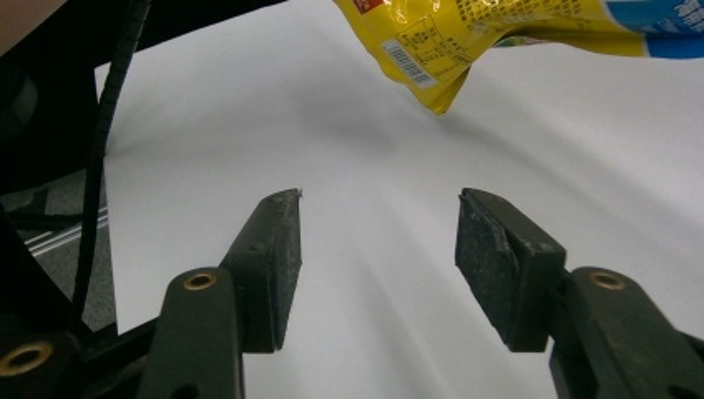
Which is the more faraway one, pixel (497, 115) or pixel (52, 118)?
Pixel (52, 118)
Is pixel (263, 258) out past 9 cm from the camera? Yes or no?
No
Depth to pixel (249, 206), please.
21.5 cm
